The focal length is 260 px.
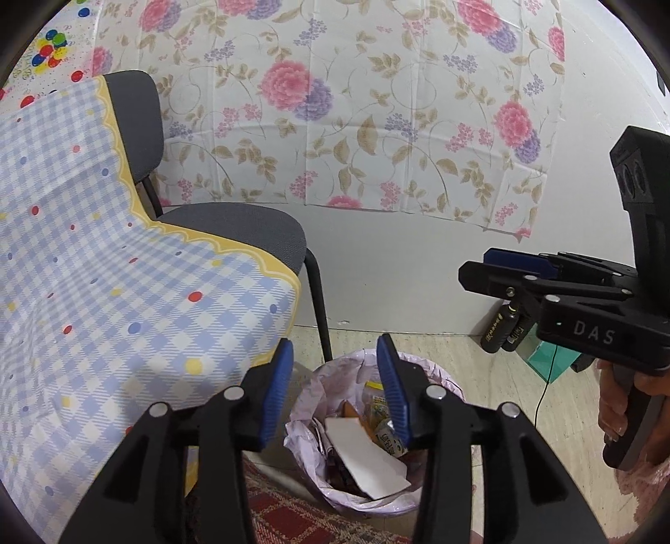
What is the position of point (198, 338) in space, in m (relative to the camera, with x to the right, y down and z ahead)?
(-0.117, 0.048, 0.197)

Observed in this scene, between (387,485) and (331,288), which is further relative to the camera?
(331,288)

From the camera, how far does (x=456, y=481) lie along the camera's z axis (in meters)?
0.041

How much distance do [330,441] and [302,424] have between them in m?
0.056

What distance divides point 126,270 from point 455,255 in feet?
2.276

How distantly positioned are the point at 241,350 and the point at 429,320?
67.3 cm

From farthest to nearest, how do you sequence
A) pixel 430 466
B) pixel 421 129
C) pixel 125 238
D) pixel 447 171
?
pixel 447 171
pixel 421 129
pixel 125 238
pixel 430 466

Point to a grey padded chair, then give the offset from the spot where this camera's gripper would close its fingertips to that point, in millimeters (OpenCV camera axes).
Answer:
(235, 234), offset (-132, -98, 191)

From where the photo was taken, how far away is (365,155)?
1.599ft

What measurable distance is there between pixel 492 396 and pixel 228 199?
918mm

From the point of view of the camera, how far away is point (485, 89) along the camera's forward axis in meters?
0.356

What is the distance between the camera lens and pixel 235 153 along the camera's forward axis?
49.3cm

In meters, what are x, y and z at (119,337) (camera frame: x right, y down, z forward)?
(-0.203, 0.052, 0.177)

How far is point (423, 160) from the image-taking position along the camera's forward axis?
0.481 meters

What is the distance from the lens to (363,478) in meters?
0.271

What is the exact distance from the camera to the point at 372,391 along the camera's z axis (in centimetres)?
45.1

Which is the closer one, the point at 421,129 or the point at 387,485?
the point at 387,485

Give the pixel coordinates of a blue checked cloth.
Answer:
[105, 293]

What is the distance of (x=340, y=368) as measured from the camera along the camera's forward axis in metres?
0.401

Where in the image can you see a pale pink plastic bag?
(436, 377)
